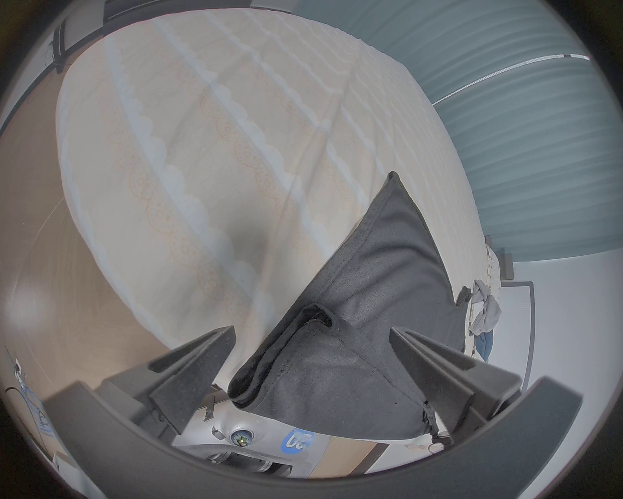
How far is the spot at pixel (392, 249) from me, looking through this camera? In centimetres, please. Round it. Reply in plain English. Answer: The camera is separated from the spot at pixel (392, 249) by 20 centimetres.
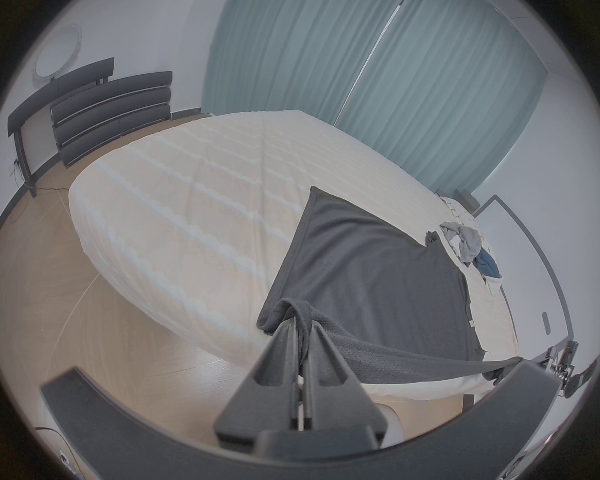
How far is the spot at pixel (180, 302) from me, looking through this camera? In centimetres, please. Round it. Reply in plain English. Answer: The camera is separated from the spot at pixel (180, 302) by 15 centimetres.
